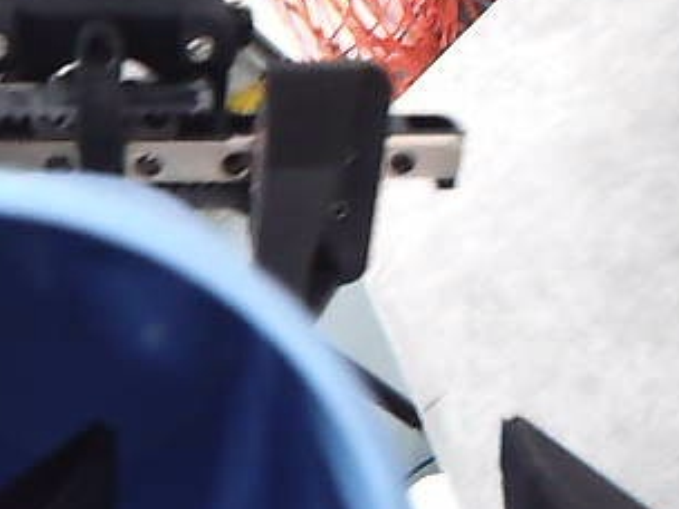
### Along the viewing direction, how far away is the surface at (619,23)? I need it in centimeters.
Approximately 68.9 cm

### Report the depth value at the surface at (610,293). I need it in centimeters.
Approximately 55.4 cm

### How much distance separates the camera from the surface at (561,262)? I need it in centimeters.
Approximately 59.6 cm

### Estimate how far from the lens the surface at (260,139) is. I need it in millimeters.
Approximately 193 mm

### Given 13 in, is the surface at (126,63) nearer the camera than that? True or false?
True

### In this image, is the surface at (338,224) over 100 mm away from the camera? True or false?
True

